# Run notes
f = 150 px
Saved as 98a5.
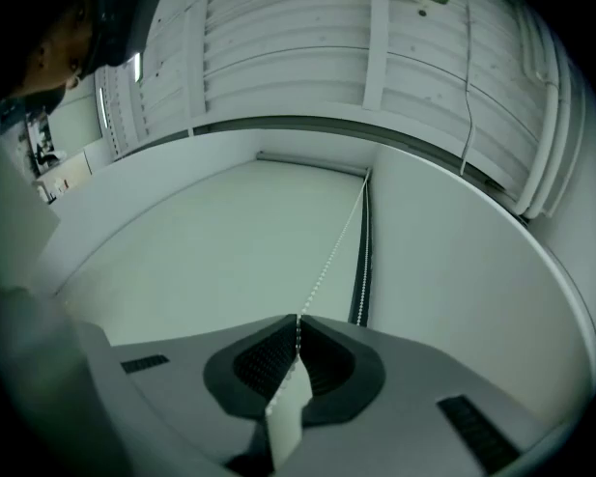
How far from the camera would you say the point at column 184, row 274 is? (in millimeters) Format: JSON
{"value_mm": 273}
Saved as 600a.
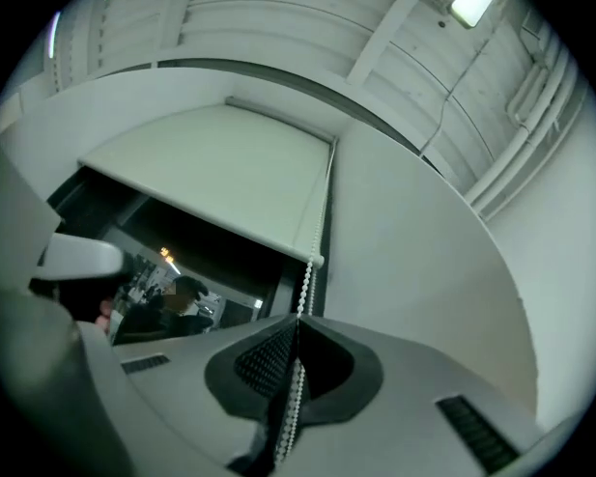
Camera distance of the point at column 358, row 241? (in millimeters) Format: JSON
{"value_mm": 234}
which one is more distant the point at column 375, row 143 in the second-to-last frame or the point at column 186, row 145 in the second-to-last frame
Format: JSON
{"value": "point at column 375, row 143 in the second-to-last frame"}
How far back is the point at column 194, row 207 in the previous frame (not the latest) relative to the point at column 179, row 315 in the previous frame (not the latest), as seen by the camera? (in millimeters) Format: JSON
{"value_mm": 253}
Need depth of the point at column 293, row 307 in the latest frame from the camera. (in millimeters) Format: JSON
{"value_mm": 256}
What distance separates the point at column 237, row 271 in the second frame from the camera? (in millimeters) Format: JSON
{"value_mm": 271}
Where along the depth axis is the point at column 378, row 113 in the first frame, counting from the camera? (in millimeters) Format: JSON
{"value_mm": 669}
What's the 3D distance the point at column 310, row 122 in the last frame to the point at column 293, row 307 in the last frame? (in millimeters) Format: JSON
{"value_mm": 1030}
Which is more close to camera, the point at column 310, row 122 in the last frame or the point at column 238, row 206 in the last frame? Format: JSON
{"value": "point at column 238, row 206 in the last frame"}
